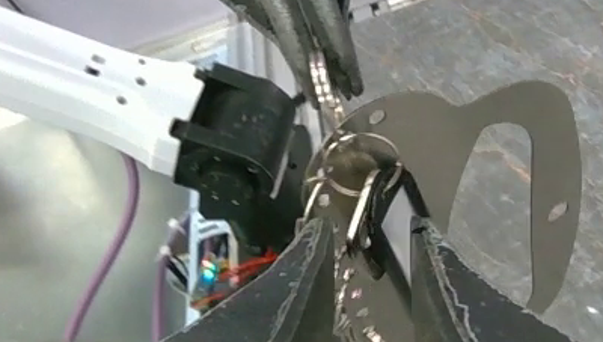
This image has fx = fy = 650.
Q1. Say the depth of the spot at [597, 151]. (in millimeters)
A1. Roughly 474 mm

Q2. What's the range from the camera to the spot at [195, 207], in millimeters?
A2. Roughly 593 mm

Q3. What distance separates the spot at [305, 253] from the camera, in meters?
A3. Roughly 0.119 m

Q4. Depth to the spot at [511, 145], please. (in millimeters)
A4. Roughly 507 mm

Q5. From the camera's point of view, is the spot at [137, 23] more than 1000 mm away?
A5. No

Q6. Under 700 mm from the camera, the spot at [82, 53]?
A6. Yes

